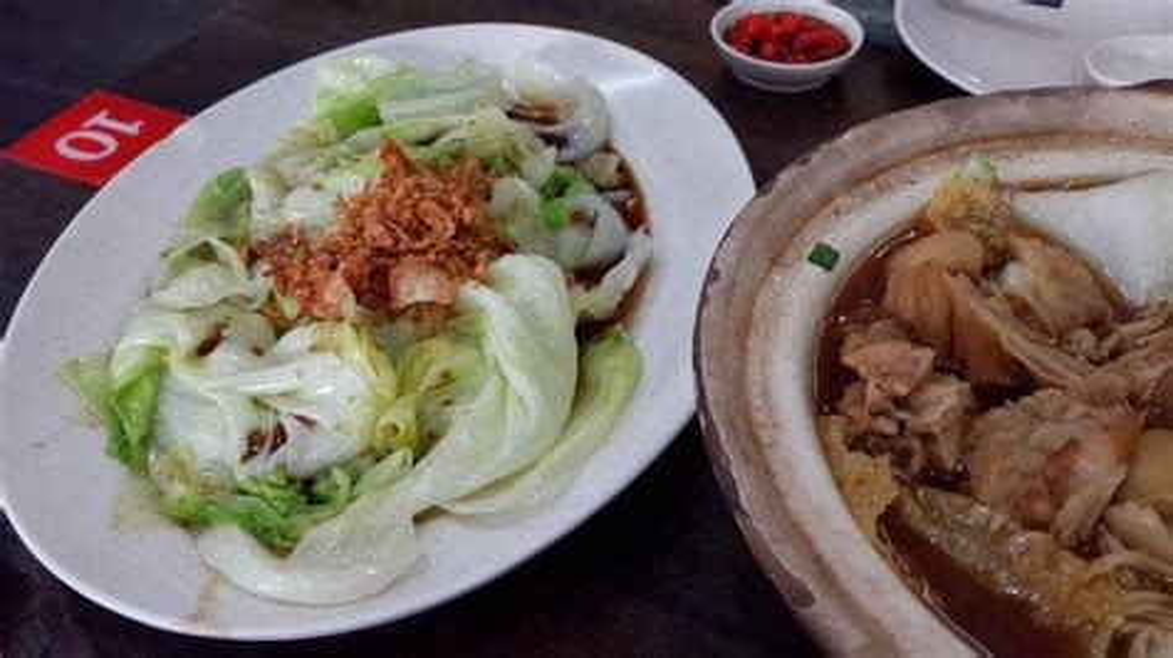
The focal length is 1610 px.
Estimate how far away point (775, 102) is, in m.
0.75
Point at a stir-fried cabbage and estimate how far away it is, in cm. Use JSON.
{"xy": [367, 379], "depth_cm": 59.7}
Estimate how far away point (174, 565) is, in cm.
54.7
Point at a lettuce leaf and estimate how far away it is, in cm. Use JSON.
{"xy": [449, 463], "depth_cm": 57.1}
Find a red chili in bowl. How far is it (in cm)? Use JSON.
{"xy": [785, 38], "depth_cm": 75.8}
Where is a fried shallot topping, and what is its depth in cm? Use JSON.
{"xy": [394, 241], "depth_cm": 64.2}
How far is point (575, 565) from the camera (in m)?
0.55
